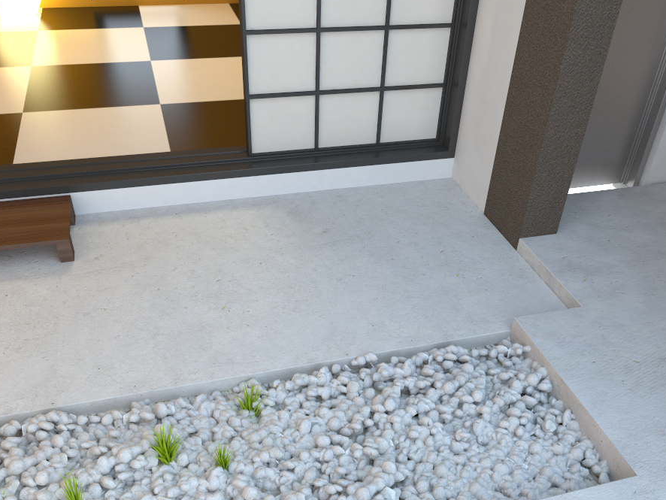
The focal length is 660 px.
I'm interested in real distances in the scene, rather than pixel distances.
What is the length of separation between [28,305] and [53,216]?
0.45m

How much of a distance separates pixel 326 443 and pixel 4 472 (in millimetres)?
866

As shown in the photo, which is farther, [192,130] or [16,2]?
[16,2]

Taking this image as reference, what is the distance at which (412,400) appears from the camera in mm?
2003

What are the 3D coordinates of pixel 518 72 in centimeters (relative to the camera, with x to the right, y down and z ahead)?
(71, -68, 263)

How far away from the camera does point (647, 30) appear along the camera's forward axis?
287cm

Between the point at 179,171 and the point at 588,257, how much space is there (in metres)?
1.74

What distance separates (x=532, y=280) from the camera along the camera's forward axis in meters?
2.58

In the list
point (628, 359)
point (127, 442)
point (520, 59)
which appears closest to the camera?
point (127, 442)

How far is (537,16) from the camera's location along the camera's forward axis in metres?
2.47

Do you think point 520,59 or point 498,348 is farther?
point 520,59

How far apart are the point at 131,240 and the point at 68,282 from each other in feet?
1.10

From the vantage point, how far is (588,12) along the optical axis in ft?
7.46

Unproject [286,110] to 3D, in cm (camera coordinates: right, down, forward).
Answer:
(-20, -60, 300)

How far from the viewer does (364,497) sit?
5.52ft

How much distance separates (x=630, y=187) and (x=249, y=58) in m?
1.84

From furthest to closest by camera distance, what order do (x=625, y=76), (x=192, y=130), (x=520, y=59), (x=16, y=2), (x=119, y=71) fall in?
(x=16, y=2), (x=119, y=71), (x=192, y=130), (x=625, y=76), (x=520, y=59)

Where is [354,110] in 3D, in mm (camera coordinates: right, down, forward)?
(99, -628, 3093)

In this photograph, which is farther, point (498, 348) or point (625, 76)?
point (625, 76)

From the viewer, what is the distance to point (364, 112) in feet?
10.2

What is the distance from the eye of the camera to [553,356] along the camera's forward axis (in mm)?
2115

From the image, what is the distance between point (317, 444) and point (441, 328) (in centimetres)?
68

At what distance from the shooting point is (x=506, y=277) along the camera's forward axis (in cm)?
259
